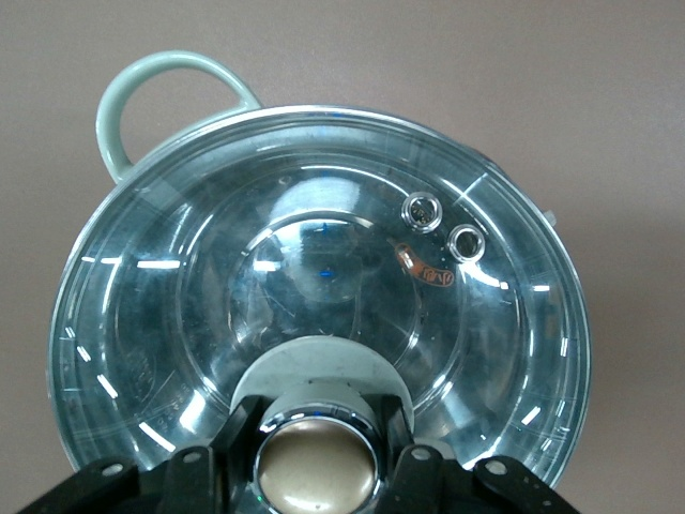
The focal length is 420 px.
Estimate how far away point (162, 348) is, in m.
0.228
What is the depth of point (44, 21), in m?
0.273
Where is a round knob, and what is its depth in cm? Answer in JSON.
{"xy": [316, 460], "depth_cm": 13.1}
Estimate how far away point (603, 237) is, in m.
0.321
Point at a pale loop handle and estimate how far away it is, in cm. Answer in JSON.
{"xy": [161, 96], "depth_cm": 28.6}
